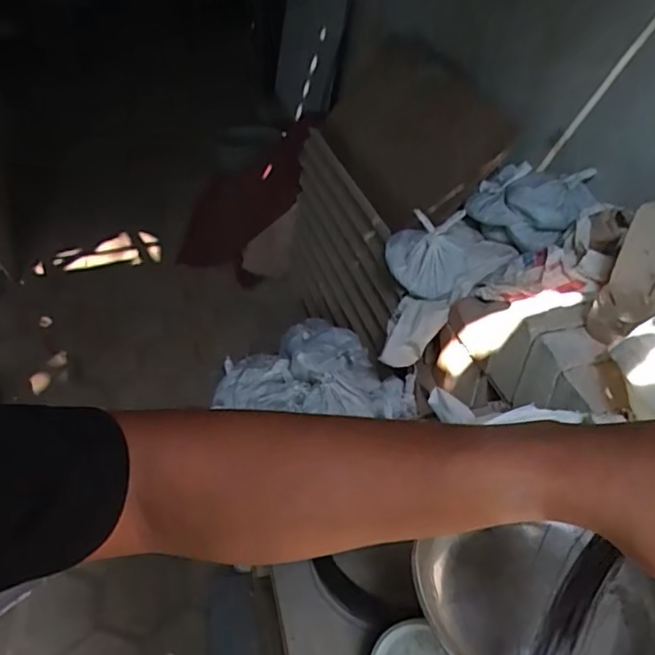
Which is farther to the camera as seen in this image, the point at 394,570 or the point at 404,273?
the point at 404,273

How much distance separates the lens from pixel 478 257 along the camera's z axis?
1.475 m

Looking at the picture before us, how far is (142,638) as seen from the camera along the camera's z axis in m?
1.402

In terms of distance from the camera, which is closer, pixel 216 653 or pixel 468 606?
pixel 468 606

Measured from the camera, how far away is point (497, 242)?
4.981 feet

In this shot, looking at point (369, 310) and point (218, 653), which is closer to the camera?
point (218, 653)

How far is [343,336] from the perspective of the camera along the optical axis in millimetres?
1738

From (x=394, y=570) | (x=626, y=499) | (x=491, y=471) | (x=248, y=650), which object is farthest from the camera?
(x=248, y=650)

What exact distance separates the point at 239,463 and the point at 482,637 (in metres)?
0.387

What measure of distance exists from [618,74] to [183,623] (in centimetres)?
168.9

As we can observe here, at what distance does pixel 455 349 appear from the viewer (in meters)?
1.367

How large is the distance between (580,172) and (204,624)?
1.466 meters

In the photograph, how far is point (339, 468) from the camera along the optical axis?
0.990ft

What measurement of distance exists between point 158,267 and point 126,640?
1568 millimetres

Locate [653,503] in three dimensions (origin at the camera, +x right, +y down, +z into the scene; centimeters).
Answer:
(13.8, 7.4, 24.0)

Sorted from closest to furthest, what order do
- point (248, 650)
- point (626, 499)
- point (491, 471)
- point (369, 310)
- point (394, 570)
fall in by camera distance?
point (626, 499) < point (491, 471) < point (394, 570) < point (248, 650) < point (369, 310)

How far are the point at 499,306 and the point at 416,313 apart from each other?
196 millimetres

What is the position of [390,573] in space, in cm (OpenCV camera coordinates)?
(8.9, 34.9, 80.9)

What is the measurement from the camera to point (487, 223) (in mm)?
1462

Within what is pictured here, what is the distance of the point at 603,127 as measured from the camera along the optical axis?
138.2 centimetres

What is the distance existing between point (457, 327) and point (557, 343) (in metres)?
0.351

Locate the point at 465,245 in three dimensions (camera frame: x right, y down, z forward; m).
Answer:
(0.358, -0.213, 1.478)

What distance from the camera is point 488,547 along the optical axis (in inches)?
24.23
